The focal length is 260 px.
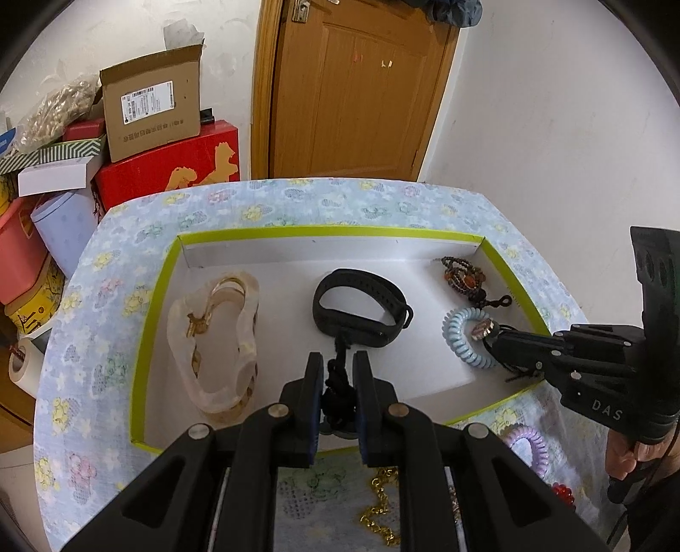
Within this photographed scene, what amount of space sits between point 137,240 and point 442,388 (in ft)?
0.976

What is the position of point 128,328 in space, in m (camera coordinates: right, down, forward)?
(-0.152, 0.027, 0.146)

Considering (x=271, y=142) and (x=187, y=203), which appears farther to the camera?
(x=271, y=142)

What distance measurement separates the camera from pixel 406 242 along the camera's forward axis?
21.7 cm

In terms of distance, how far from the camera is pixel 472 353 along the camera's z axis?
0.164 meters

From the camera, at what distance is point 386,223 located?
272 millimetres

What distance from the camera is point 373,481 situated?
0.367ft

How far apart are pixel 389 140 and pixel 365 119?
0.189m

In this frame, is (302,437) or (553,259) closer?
(302,437)

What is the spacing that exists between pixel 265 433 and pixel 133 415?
3.12 inches

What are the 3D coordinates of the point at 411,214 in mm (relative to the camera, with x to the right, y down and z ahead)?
(90, -93, 294)

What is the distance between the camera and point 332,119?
0.798 metres

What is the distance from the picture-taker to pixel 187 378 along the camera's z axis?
10.2 cm

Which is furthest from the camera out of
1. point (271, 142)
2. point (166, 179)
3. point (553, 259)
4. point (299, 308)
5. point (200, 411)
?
point (553, 259)

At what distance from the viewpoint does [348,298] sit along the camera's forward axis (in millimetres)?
192

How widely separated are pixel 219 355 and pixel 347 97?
3.165ft

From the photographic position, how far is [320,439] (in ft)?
0.408
